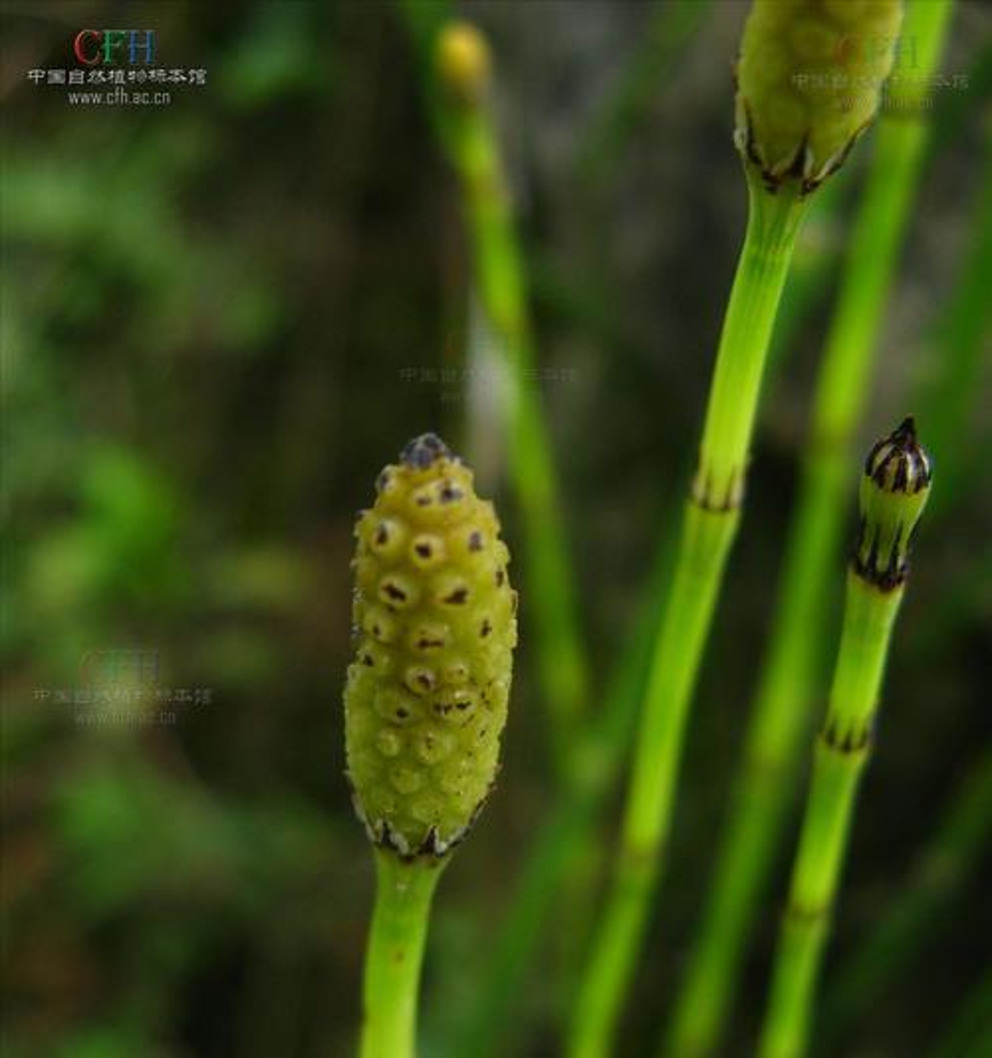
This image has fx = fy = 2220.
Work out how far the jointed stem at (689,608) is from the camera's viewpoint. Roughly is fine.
10 cm
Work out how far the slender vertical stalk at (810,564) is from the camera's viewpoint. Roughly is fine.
13 cm
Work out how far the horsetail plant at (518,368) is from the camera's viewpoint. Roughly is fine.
15 cm
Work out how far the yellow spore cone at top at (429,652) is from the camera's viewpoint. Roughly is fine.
8 cm
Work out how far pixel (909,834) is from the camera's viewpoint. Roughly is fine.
15 cm
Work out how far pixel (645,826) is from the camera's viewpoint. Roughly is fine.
11 cm
